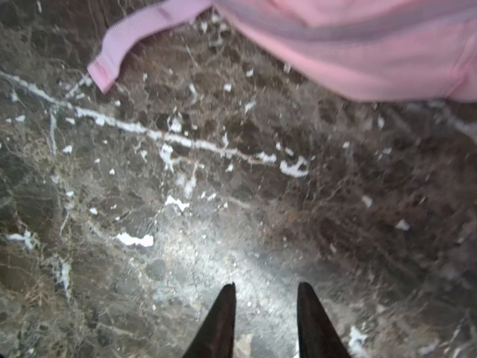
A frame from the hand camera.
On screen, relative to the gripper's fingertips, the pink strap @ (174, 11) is higher.
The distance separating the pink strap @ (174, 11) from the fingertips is 0.206 m.
